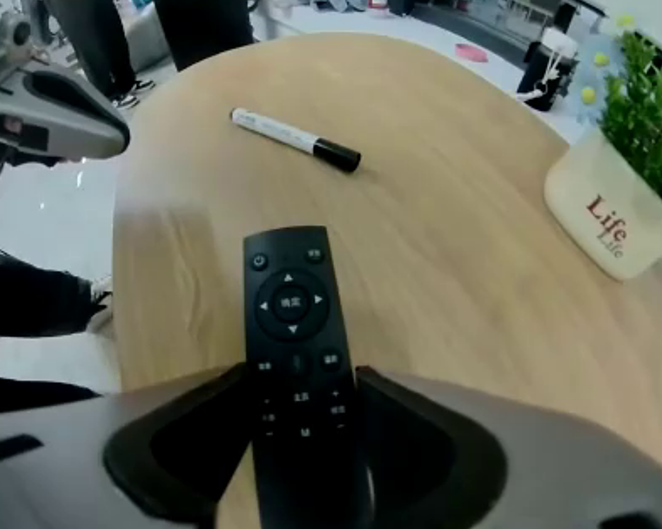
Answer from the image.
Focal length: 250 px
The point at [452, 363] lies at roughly 5.4 in from the camera.
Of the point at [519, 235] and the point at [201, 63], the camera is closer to the point at [519, 235].
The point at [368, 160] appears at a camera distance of 8.0 in.
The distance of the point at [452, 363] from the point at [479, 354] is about 0.7 in.
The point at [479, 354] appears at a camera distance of 5.5 in.
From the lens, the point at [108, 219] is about 28.3 in away.
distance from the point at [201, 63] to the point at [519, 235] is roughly 19.6 in
